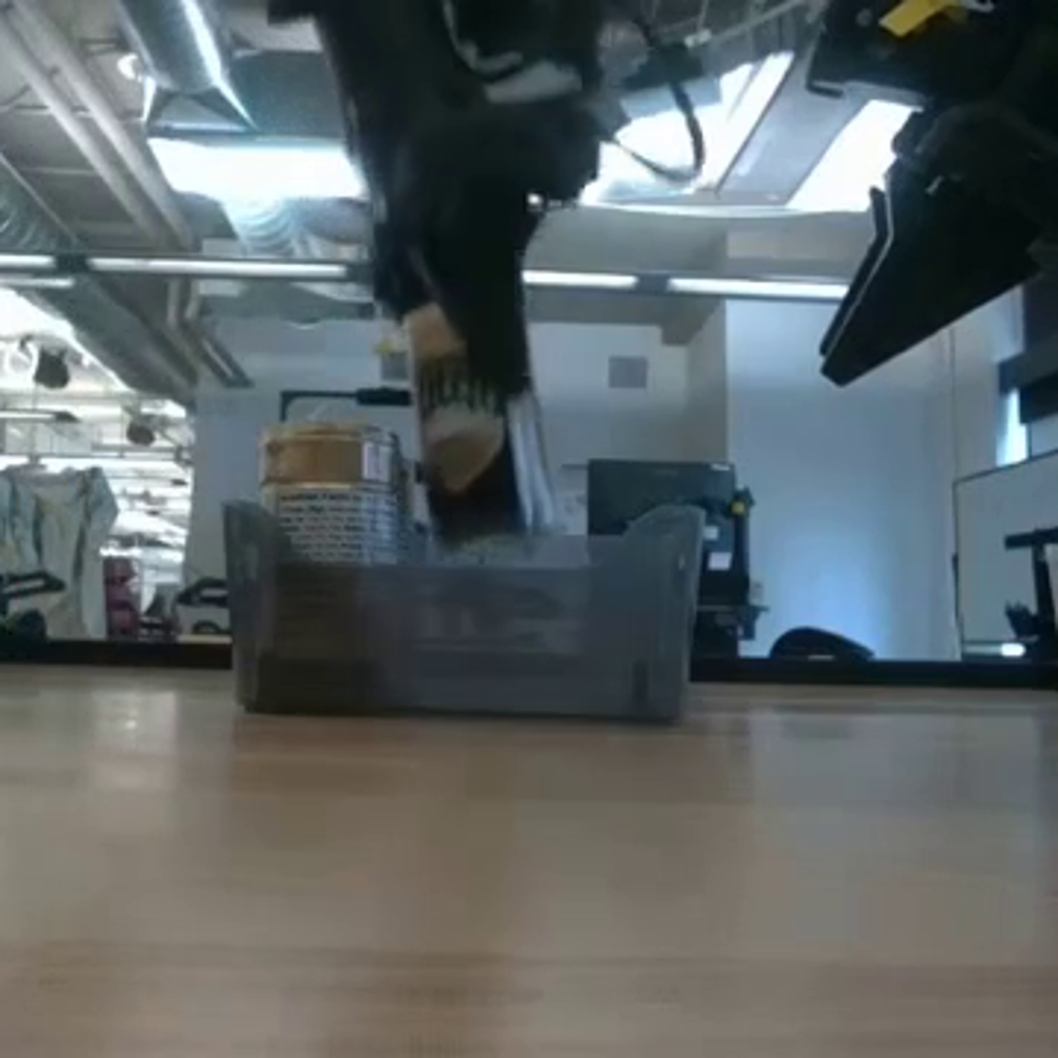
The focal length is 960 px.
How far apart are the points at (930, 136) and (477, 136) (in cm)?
15.7
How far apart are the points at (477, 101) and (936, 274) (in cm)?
21.2
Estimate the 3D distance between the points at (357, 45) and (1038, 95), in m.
0.270
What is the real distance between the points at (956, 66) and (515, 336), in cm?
19.0
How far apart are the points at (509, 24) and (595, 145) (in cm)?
6.7
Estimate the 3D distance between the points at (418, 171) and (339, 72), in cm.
11.3
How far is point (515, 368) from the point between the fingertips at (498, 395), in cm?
3.5
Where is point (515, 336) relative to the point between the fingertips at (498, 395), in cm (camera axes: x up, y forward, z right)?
2.1, -3.8, 0.7
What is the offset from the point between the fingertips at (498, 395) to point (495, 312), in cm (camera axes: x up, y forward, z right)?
3.0, -4.4, -0.3
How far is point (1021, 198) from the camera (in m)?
0.284
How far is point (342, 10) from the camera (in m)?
0.423
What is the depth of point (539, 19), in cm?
44.4
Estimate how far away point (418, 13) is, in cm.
42.3
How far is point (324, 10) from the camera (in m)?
0.429
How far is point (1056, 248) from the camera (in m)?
0.296
